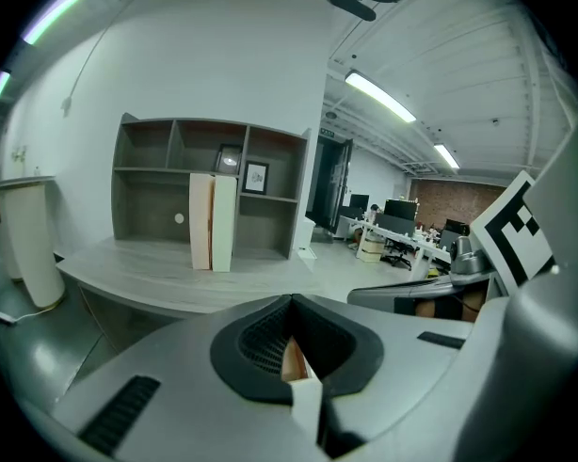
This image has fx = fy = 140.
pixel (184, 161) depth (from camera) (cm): 52.7
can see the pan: NO
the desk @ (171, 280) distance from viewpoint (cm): 34.8
